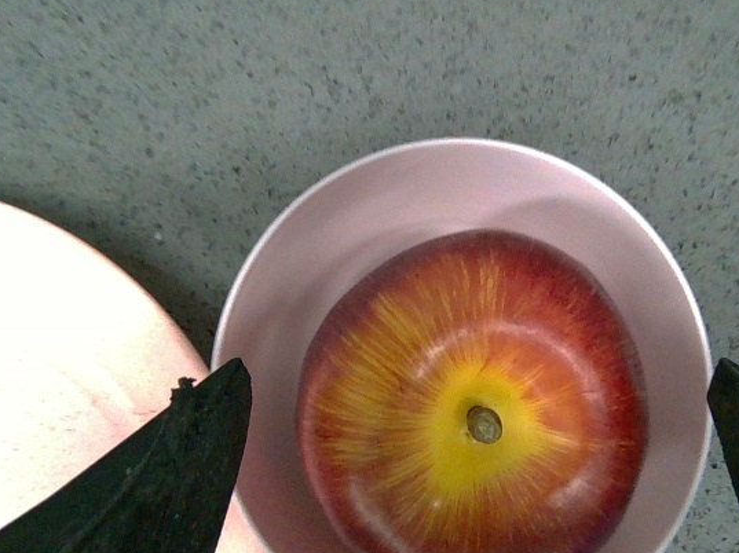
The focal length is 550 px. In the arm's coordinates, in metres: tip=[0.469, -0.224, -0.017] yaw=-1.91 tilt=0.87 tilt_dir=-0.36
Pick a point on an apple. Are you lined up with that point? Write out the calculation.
Apple: at (471, 411)
Going straight down, the gripper lands at: (478, 379)
Gap right in the image: about -0.001 m
Gap up in the image: about -0.006 m
Image right, in the arm's axes = (cos(yaw), sin(yaw)) = (cos(-1.91), sin(-1.91)) = (-0.333, -0.943)
Image up, in the arm's axes = (-sin(yaw), cos(yaw)) = (0.943, -0.333)
Move = gap right * image right + gap up * image up = -0.001 * (-0.333, -0.943) + (-0.006) * (0.943, -0.333) = (-0.005, 0.003) m
Goal = tip + move = (0.469, -0.224) + (-0.005, 0.003) = (0.464, -0.221) m
Distance to move = sqrt((-0.005)^2 + 0.003^2) = 0.006 m
Lined up (within 0.02 m)? 0.006 < 0.02, so yes
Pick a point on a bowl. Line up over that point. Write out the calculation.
Bowl: at (410, 194)
Going straight down, the gripper lands at: (478, 379)
Gap right in the image: about -0.013 m
Gap up in the image: about 0.056 m
Image right, in the arm's axes = (cos(yaw), sin(yaw)) = (cos(-1.91), sin(-1.91)) = (-0.333, -0.943)
Image up, in the arm's axes = (-sin(yaw), cos(yaw)) = (0.943, -0.333)
Move = gap right * image right + gap up * image up = -0.013 * (-0.333, -0.943) + 0.056 * (0.943, -0.333) = (0.057, -0.006) m
Goal = tip + move = (0.469, -0.224) + (0.057, -0.006) = (0.526, -0.230) m
Distance to move = sqrt(0.057^2 + (-0.006)^2) = 0.057 m
Lined up to begin with (within 0.02 m)? 0.057 >= 0.02, so no
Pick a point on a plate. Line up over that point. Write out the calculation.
Plate: at (86, 356)
Going straight down, the gripper lands at: (478, 379)
Gap right in the image: about -0.106 m
Gap up in the image: about 0.014 m
Image right, in the arm's axes = (cos(yaw), sin(yaw)) = (cos(-1.91), sin(-1.91)) = (-0.333, -0.943)
Image up, in the arm's axes = (-sin(yaw), cos(yaw)) = (0.943, -0.333)
Move = gap right * image right + gap up * image up = -0.106 * (-0.333, -0.943) + 0.014 * (0.943, -0.333) = (0.049, 0.095) m
Goal = tip + move = (0.469, -0.224) + (0.049, 0.095) = (0.518, -0.129) m
Distance to move = sqrt(0.049^2 + 0.095^2) = 0.107 m
Lined up to begin with (within 0.02 m)? 0.107 >= 0.02, so no
